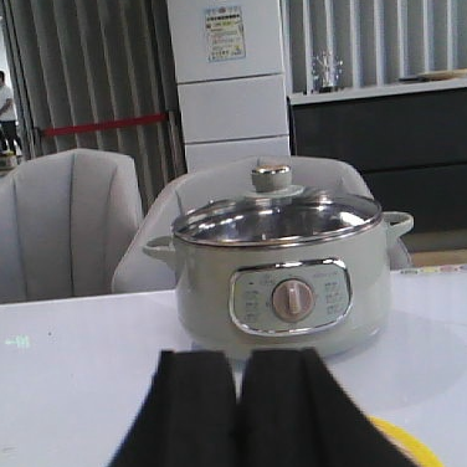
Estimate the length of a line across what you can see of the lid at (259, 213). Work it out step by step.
Actual span ≈ 23.1 cm
Endpoints: (177, 218), (380, 206)
Span in pixels = √((380 − 177)² + (218 − 206)²) = 203 px
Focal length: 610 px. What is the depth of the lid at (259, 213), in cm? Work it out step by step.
Depth = focal length × actual span / span in pixels = 610 × 23.1 / 203 = 69.4 cm
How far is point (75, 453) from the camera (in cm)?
53.0
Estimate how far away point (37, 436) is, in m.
0.564
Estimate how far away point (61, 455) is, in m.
0.530
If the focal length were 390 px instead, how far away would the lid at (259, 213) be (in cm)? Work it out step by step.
Depth = focal length × actual span / span in pixels = 390 × 23.1 / 203 = 44.4 cm
